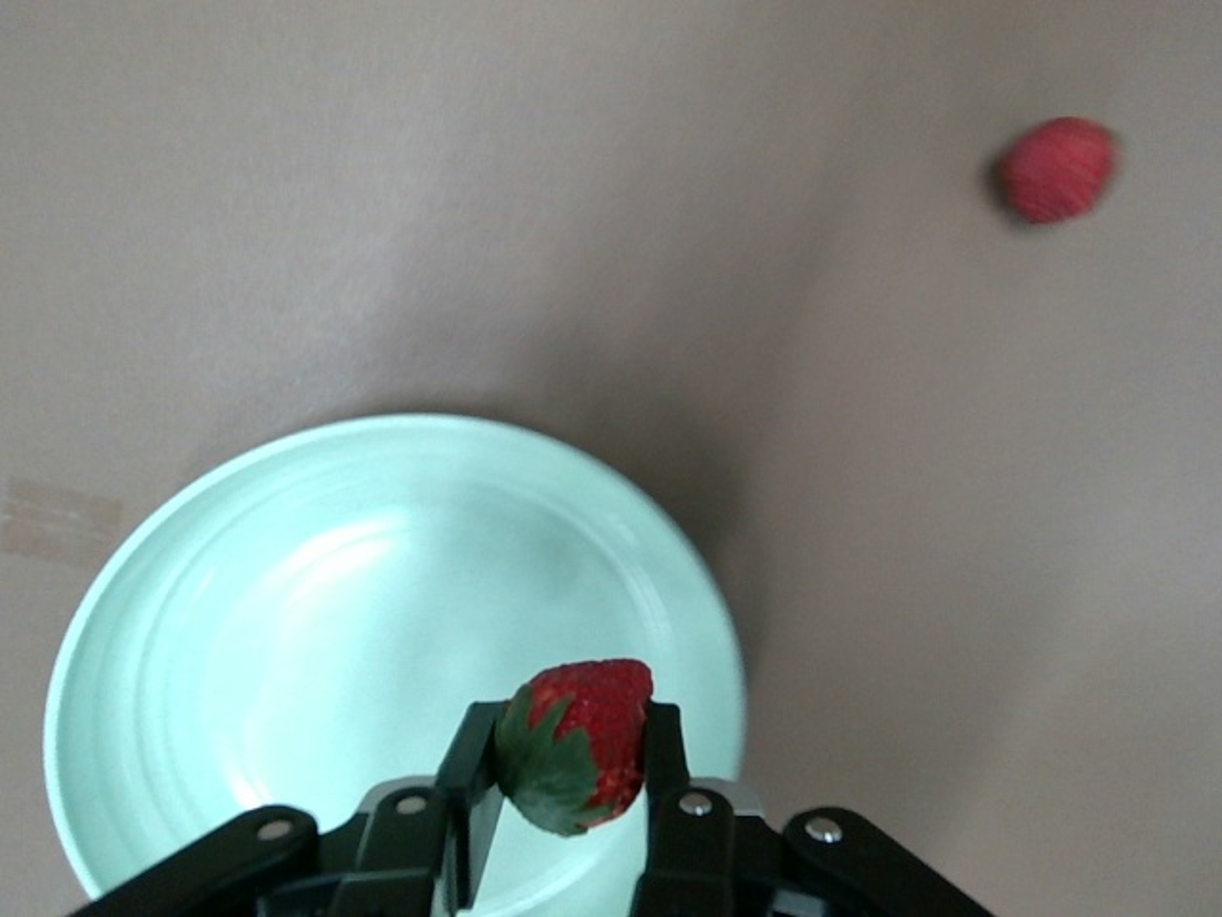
Exceeds 12 millimeters in width: the red strawberry? True or false?
Answer: true
Quick one: depth of the red strawberry (millimeters)? A rough figure will do.
Answer: Estimated at 139 millimeters.
